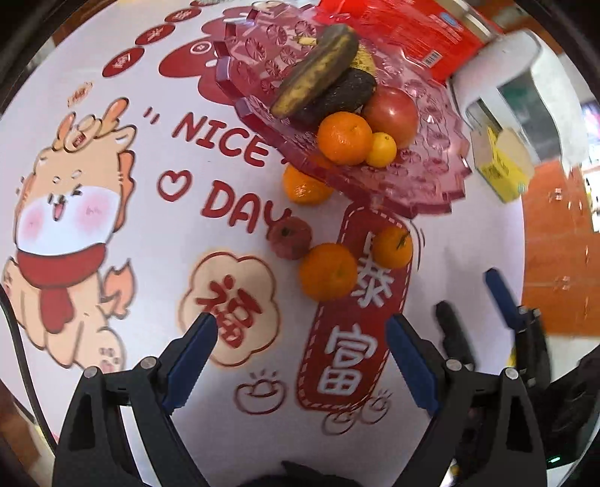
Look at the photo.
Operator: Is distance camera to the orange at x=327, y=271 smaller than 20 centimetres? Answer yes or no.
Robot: Yes.
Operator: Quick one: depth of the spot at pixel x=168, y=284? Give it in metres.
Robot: The range from the camera to the spot at pixel x=168, y=284 is 0.157 metres.
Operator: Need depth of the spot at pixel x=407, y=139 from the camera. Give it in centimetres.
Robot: From where the picture was taken, the spot at pixel x=407, y=139 is about 18.4 centimetres away.
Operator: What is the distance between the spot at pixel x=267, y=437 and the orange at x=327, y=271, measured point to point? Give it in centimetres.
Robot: The distance separating the spot at pixel x=267, y=437 and the orange at x=327, y=271 is roughly 17.0 centimetres.
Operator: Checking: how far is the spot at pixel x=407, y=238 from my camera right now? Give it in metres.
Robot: Seen from the camera, the spot at pixel x=407, y=238 lies at a depth of 0.186 metres.
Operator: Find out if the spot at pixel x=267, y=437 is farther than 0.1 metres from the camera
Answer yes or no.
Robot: Yes.
